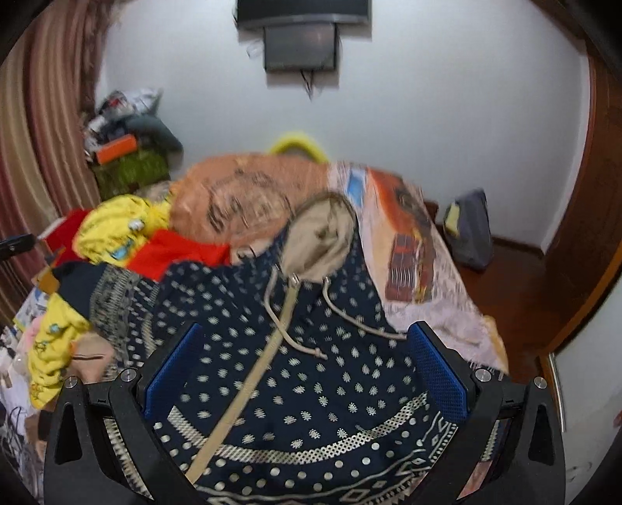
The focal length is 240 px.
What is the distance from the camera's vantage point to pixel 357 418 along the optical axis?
0.208 meters

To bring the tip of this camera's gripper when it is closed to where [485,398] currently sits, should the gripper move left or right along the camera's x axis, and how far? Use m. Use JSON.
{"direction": "right", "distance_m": 0.056}

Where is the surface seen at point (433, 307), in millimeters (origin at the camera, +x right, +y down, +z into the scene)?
(222, 86, 360)

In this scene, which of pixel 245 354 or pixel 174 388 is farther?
pixel 245 354

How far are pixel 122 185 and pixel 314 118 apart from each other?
4.105ft

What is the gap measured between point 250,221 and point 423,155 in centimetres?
112.6

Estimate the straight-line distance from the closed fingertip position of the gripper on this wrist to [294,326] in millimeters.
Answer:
186

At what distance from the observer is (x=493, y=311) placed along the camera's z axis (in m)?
0.928

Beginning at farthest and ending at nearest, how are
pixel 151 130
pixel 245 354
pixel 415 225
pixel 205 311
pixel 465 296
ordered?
1. pixel 151 130
2. pixel 415 225
3. pixel 465 296
4. pixel 205 311
5. pixel 245 354

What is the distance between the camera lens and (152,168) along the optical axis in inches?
52.37

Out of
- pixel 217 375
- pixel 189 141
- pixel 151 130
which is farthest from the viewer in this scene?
pixel 189 141

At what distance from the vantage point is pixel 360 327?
288 mm

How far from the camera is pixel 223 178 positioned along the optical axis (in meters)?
0.604

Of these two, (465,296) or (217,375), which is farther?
(465,296)

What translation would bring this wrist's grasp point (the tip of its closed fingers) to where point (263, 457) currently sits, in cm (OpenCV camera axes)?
(-3.9, 15.0, 3.4)

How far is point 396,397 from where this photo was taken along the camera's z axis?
222mm

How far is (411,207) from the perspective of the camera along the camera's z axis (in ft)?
2.059

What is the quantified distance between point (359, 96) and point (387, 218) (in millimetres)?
913

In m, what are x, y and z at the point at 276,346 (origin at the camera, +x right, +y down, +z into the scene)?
(-0.034, 0.113, 0.287)

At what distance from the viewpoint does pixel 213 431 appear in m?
0.181

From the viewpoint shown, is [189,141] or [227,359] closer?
[227,359]

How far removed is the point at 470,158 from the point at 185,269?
4.987 feet

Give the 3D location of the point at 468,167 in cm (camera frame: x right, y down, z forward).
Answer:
(99.5, -54.4, 112.6)

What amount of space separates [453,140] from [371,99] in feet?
1.717

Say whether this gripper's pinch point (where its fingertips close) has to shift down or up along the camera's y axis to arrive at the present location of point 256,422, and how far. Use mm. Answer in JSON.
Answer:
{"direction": "down", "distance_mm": 133}

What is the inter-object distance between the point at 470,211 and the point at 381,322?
4.081ft

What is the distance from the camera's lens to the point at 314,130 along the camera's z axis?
1231mm
